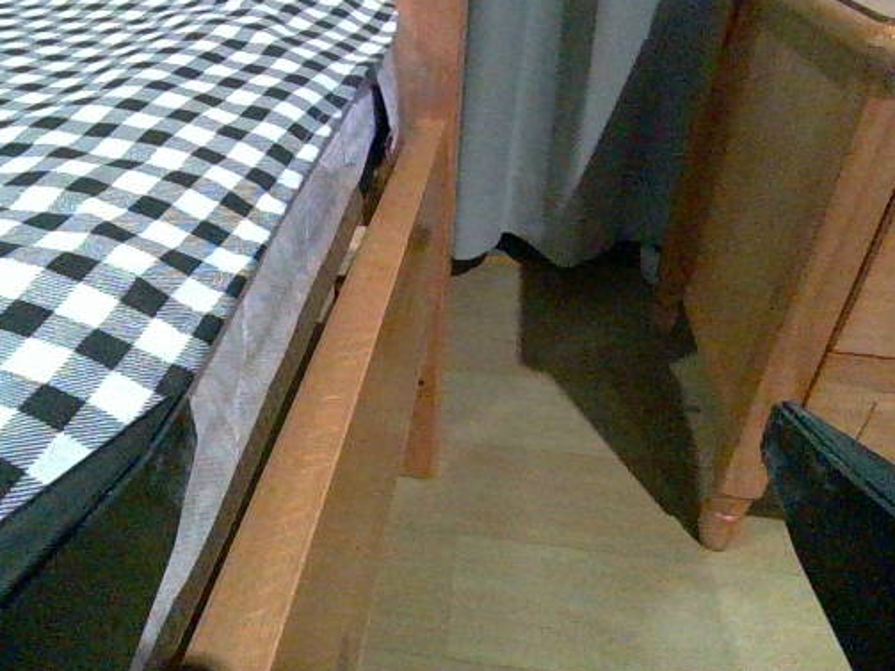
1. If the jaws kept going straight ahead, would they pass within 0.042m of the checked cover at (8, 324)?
No.
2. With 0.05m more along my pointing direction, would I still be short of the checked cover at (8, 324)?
No.
